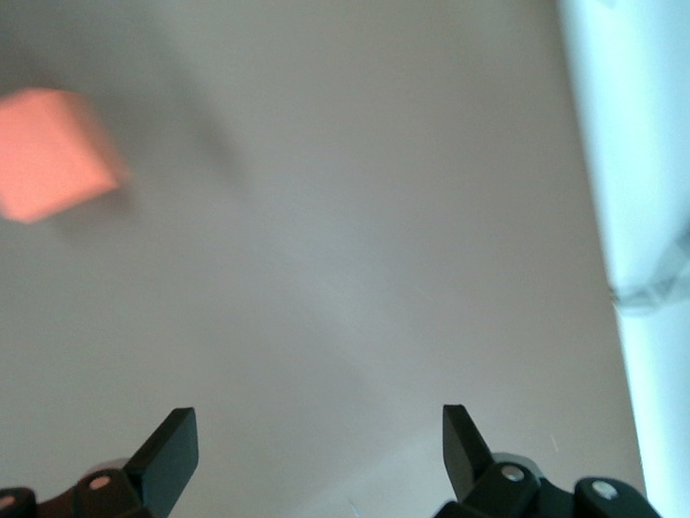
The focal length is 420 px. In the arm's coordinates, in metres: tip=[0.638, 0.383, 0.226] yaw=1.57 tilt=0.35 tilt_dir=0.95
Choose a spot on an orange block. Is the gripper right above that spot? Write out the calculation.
Orange block: at (54, 151)
Spot straight below the gripper: (260, 252)
Error right in the image ≈ -0.129 m
Error up in the image ≈ 0.094 m
Image right, in the arm's axes = (cos(yaw), sin(yaw)) = (cos(1.57), sin(1.57)) = (0.001, 1.000)
Image up, in the arm's axes = (-sin(yaw), cos(yaw)) = (-1.000, 0.001)
Move = error right × image right + error up × image up = -0.129 × (0.001, 1.000) + 0.094 × (-1.000, 0.001) = (-0.094, -0.129) m
Target = tip + move = (0.638, 0.383) + (-0.094, -0.129) = (0.544, 0.254) m
Distance to move = √((-0.094)² + (-0.129)²) = 0.160 m
Lined up (within 0.02 m)? 0.160 ≥ 0.02, so no
